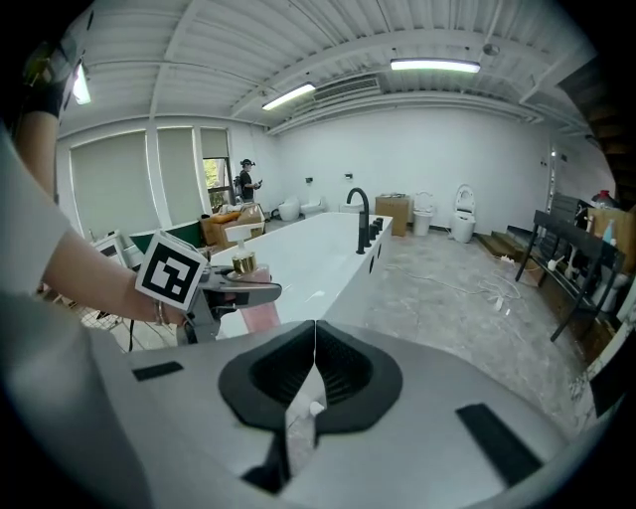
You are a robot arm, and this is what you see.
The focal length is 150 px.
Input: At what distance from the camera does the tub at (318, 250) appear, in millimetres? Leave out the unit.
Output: 1491
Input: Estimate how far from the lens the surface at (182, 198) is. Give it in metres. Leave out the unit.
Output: 2.372
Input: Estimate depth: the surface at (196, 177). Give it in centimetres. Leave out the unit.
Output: 249.3
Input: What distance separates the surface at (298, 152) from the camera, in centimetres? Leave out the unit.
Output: 357.2
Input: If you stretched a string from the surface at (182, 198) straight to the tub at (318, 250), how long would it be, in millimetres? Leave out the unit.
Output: 3095
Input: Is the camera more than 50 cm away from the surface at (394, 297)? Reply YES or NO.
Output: YES
